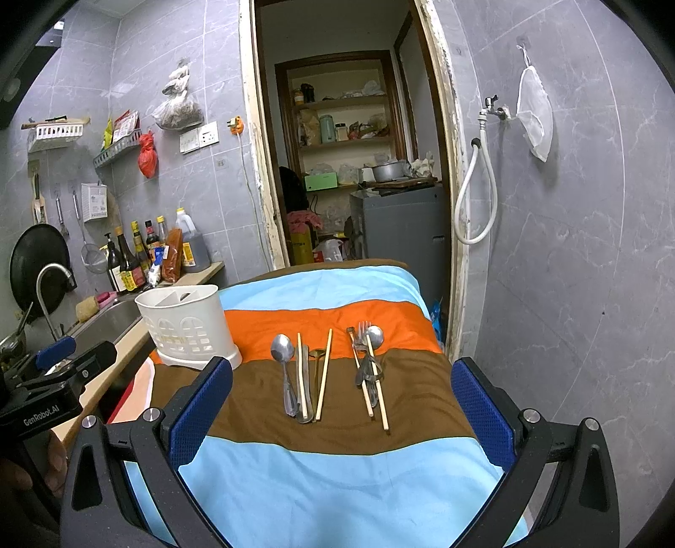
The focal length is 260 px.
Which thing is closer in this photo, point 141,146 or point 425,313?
point 425,313

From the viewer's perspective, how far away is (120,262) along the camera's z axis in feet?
2.433

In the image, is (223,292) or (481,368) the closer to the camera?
(223,292)

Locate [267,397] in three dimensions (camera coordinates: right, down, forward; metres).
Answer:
(-0.093, 0.146, 0.305)

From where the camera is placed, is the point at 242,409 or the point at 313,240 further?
the point at 313,240

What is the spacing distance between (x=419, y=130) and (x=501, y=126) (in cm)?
109.7

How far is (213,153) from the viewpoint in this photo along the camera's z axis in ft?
2.585

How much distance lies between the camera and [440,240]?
1316 millimetres

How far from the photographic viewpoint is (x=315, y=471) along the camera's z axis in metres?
0.202

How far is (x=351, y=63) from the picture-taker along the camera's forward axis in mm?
1574

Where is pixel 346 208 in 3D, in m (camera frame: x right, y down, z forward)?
(0.063, -0.622, 2.078)

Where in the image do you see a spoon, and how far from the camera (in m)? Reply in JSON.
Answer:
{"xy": [283, 358], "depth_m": 0.377}

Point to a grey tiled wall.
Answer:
(569,252)

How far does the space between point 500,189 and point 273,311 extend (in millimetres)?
829

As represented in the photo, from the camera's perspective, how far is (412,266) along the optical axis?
4.480 ft

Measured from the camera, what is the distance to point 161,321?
13.15 inches

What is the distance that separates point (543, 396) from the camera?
56.9 centimetres

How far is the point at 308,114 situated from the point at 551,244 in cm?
199.6
